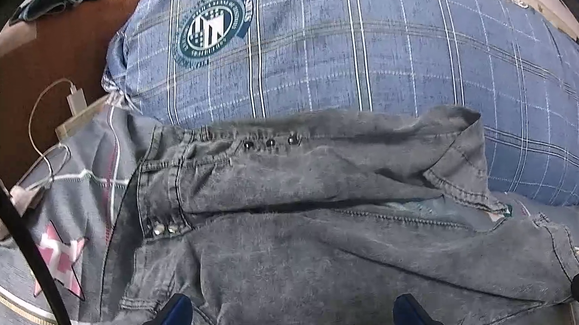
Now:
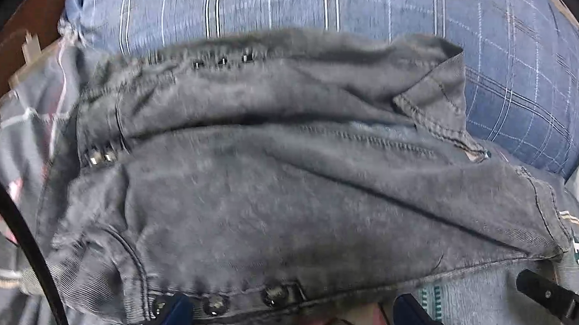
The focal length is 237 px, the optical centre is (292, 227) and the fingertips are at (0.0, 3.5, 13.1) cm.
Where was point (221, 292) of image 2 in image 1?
out of view
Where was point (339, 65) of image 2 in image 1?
[374, 146]
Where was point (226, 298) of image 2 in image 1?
out of view
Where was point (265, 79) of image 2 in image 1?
[313, 167]
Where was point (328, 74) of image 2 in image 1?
[365, 157]
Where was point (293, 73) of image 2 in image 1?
[336, 161]
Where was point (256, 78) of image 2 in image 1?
[304, 166]
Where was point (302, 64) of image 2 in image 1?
[342, 146]
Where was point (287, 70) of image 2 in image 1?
[331, 157]
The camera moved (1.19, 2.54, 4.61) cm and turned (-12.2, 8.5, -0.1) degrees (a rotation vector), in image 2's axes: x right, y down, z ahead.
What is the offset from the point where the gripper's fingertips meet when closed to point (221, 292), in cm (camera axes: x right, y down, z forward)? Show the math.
In image 1: out of view, so can't triangulate
Estimated depth ~ 13.9 cm
Right of the camera ~ -4.5 cm
Down from the camera ~ 4.1 cm
From the fingertips = (right, down, depth) - fingertips = (-4.5, 4.1, 13.9) - (0.0, 3.5, 13.1) = (-4.5, 0.6, 0.8) cm
If I closed now, would that point be between the fingertips? maybe
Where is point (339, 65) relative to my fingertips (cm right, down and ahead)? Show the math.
In image 1: (374, 146)
Lens distortion: too large to triangulate
Estimated depth ~ 24.0 cm
Right of the camera ~ 5.8 cm
Down from the camera ~ -20.0 cm
From the fingertips = (right, down, depth) - fingertips = (5.8, -20.0, 24.0) - (0.0, 3.5, 13.1) = (5.8, -23.5, 10.9) cm
If I closed now, would that point be between the fingertips? no
